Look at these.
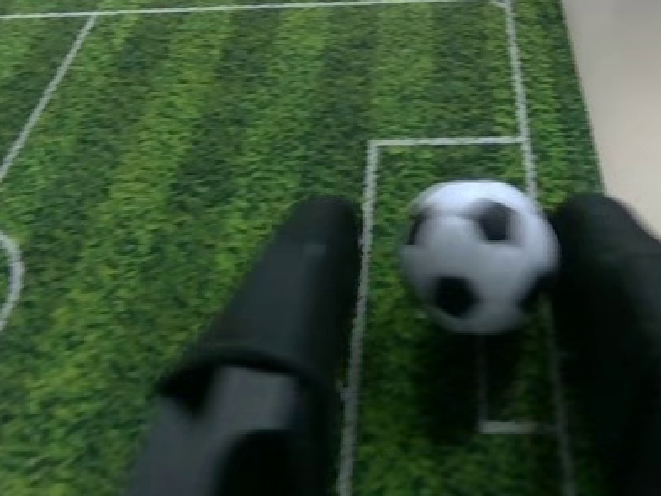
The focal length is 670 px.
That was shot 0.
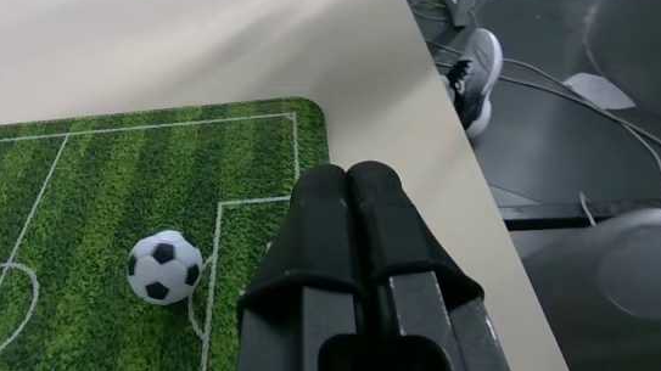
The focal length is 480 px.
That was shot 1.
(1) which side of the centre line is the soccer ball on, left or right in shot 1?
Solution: left
